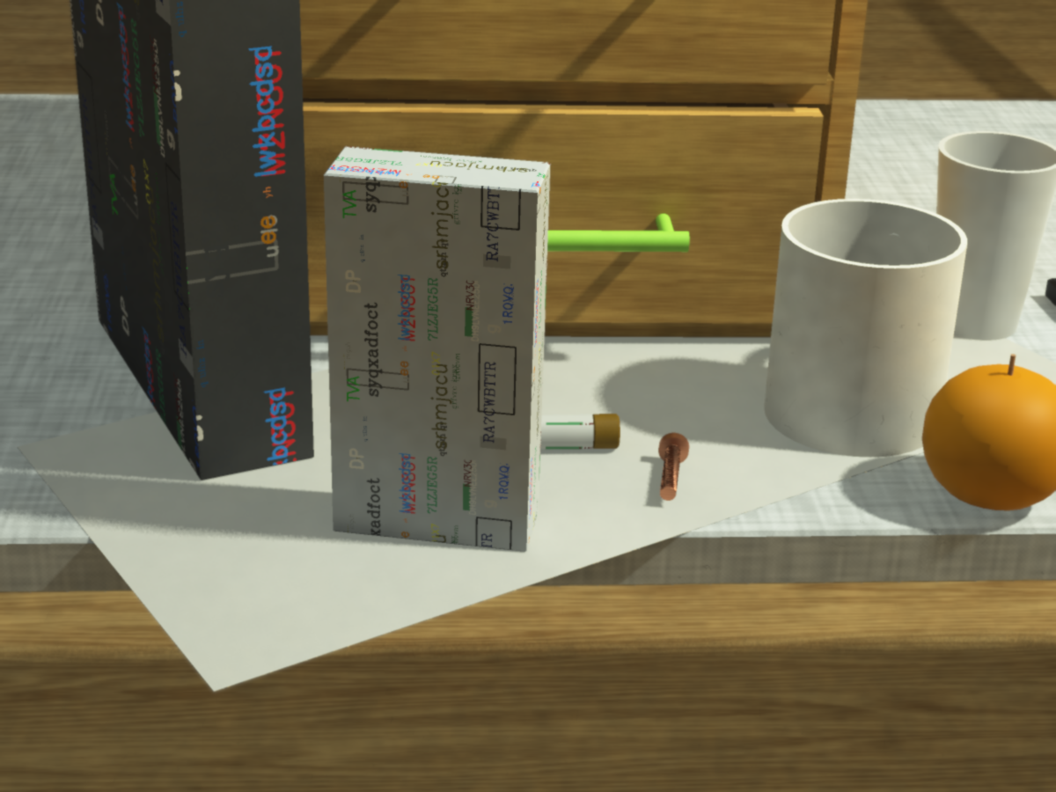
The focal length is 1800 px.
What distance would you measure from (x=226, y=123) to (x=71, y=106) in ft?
2.021

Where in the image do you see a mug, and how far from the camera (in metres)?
[861,324], 0.875 metres

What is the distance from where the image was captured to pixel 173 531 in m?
0.827

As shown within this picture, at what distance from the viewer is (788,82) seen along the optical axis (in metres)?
0.949

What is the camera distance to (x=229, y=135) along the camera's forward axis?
2.621 ft

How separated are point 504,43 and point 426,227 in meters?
0.213

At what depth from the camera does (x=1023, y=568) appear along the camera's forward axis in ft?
2.818

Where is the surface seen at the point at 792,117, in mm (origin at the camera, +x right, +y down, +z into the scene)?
(141, -148, 958)

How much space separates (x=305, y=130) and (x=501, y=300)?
23.5 cm

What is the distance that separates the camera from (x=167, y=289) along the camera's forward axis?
2.815 feet

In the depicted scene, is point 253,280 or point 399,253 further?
point 253,280

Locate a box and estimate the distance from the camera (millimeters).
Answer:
(436, 344), 778 millimeters

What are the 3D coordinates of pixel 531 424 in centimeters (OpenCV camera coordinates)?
(0.1, 1.3, 79.0)

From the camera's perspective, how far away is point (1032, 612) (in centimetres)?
220.0

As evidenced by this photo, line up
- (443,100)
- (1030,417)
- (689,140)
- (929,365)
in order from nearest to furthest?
1. (1030,417)
2. (929,365)
3. (689,140)
4. (443,100)

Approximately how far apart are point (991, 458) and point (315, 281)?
378 millimetres

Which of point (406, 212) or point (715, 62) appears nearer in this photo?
point (406, 212)

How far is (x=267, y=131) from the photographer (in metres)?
0.806

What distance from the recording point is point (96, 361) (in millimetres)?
981
